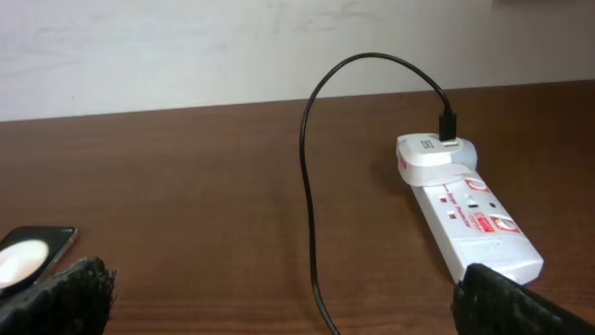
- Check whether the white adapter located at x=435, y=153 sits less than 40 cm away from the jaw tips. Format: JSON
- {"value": true}
